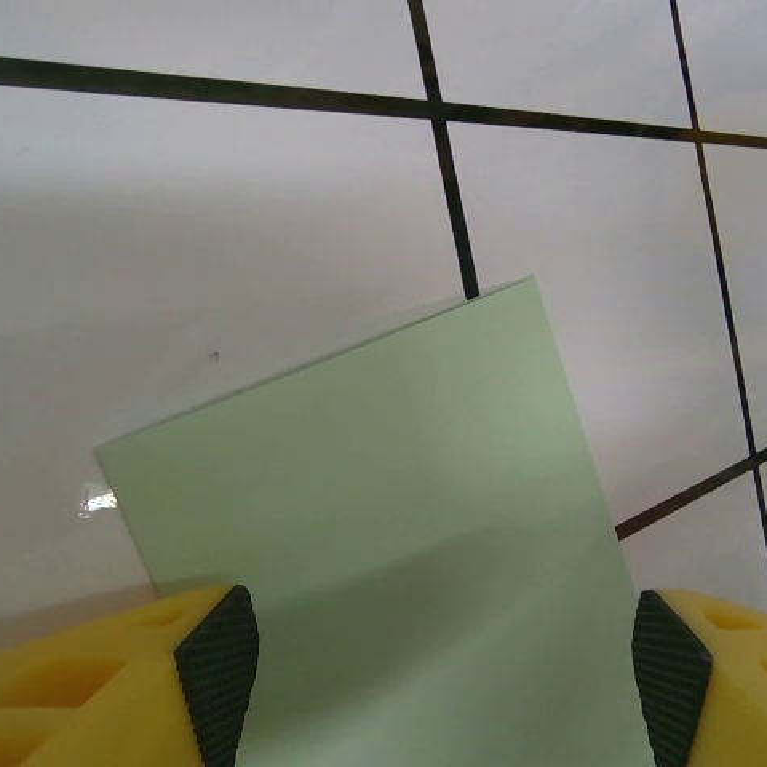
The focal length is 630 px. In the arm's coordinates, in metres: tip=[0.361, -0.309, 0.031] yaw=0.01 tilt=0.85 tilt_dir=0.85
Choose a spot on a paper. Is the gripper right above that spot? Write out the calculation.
Paper: at (390, 512)
Spot straight below the gripper: (366, 594)
Error right in the picture ≈ 0.004 m
Error up in the picture ≈ 0.014 m
Picture right, in the arm's axes = (cos(yaw), sin(yaw)) = (cos(0.01), sin(0.01)) = (1.000, 0.010)
Picture up, in the arm's axes = (-sin(yaw), cos(yaw)) = (-0.010, 1.000)
Move = error right * picture right + error up * picture up = 0.004 * (1.000, 0.010) + 0.014 * (-0.010, 1.000) = (0.004, 0.014) m
Goal = tip + move = (0.361, -0.309) + (0.004, 0.014) = (0.365, -0.295) m
Length of the move = sqrt(0.004^2 + 0.014^2) = 0.015 m
Lined up (within 0.02 m)? 0.015 < 0.02, so yes
